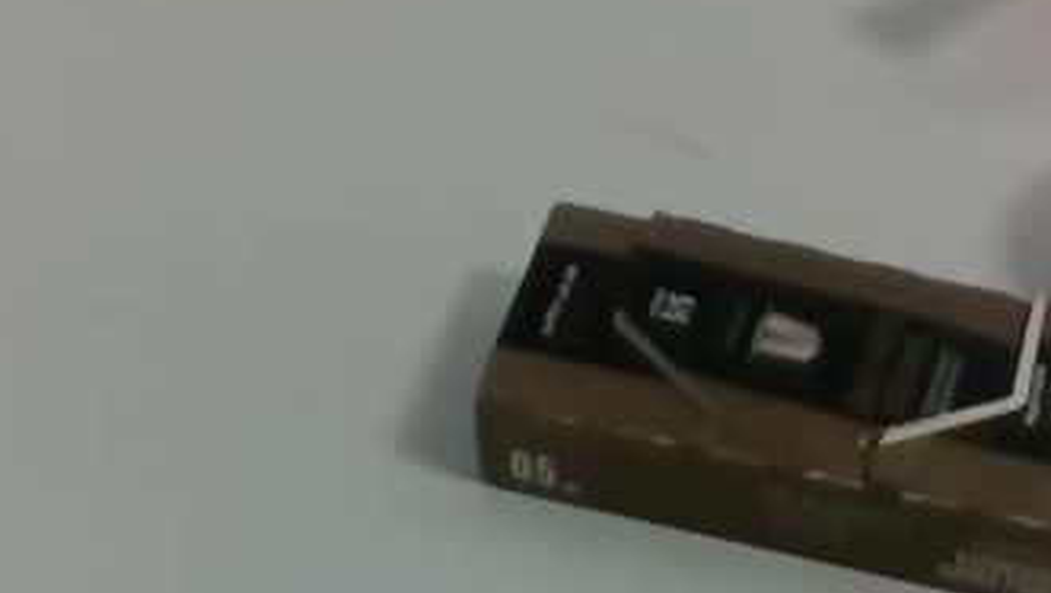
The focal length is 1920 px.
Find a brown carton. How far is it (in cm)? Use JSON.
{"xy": [686, 374], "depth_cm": 47.0}
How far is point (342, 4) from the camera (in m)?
0.63
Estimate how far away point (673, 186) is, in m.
0.57
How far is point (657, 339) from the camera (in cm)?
47.7
